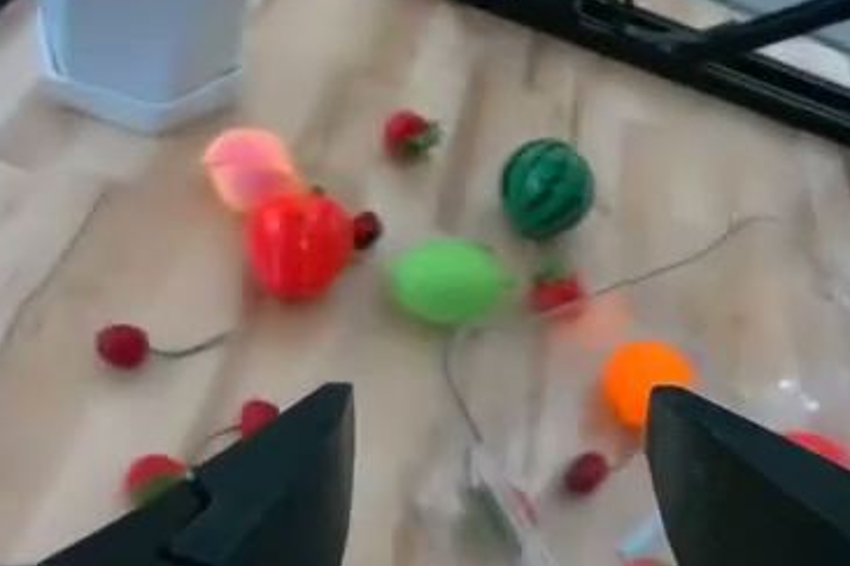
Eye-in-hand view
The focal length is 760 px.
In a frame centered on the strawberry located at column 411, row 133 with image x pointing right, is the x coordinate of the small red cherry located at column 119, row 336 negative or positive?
negative
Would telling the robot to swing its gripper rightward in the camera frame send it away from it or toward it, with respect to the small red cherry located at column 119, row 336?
away from it
